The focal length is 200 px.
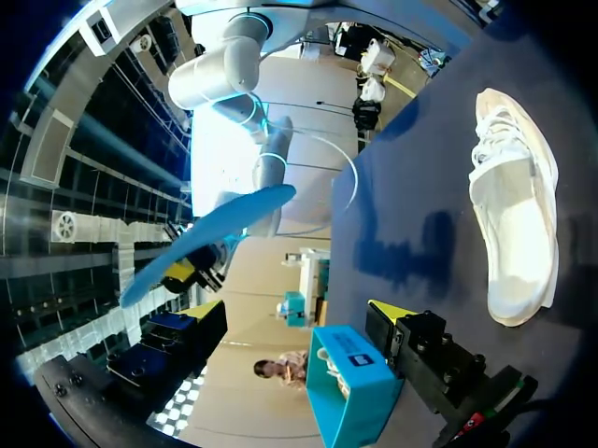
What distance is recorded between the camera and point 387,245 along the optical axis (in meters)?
0.486

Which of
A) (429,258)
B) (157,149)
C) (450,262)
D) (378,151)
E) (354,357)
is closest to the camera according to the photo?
(450,262)

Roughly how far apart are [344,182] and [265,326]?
88.42 inches

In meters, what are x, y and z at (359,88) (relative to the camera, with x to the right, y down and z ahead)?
(0.861, -1.950, 2.134)

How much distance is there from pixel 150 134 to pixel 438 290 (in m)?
5.804

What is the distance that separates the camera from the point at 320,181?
2.187 meters

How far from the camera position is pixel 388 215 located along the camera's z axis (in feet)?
1.617

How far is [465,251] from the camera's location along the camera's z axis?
0.232 meters

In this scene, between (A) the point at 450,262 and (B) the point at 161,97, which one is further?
(B) the point at 161,97

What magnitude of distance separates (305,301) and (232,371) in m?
1.448

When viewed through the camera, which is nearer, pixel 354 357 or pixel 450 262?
pixel 450 262

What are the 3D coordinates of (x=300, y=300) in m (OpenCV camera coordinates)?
(0.031, 0.684, 1.808)

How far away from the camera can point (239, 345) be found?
237.3cm

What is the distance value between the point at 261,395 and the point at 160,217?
208.06 inches

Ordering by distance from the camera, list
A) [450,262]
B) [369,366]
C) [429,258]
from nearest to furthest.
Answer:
[450,262] < [429,258] < [369,366]

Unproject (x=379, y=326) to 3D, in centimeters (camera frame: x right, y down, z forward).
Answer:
(4.1, 4.9, 8.4)

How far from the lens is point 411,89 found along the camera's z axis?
3.984 ft

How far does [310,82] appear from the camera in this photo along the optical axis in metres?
2.077

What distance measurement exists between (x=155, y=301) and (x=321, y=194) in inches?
202.97

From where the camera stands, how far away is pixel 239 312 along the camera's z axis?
7.623 ft

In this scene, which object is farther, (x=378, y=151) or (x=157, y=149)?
(x=157, y=149)

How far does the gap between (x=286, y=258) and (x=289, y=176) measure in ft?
2.909

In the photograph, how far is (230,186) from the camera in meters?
1.623
